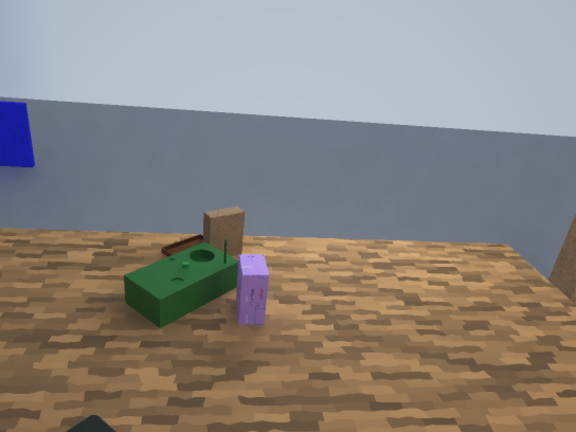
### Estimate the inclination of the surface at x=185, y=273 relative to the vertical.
88°.

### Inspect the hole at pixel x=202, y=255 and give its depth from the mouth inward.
18 millimeters.

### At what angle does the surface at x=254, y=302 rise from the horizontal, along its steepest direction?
90°.

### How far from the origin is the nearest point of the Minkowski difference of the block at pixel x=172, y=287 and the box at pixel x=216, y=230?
22 millimeters.

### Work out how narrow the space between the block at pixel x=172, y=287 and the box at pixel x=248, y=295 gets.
32 millimeters.

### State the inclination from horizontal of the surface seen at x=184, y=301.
90°.

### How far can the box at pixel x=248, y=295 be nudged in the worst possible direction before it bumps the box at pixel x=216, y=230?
149 millimeters.

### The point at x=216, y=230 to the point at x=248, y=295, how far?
219 millimeters.

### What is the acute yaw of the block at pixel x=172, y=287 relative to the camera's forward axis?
36°.

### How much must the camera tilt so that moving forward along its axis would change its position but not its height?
25°.

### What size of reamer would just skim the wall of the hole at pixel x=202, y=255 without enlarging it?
47 millimeters.

